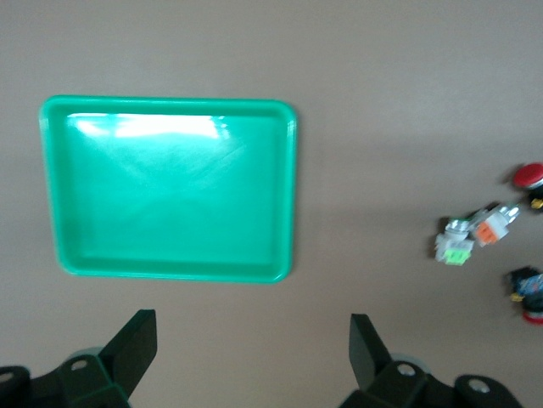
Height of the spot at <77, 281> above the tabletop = 0 cm
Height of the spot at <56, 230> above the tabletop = 2 cm
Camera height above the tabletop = 46 cm
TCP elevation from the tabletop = 32 cm
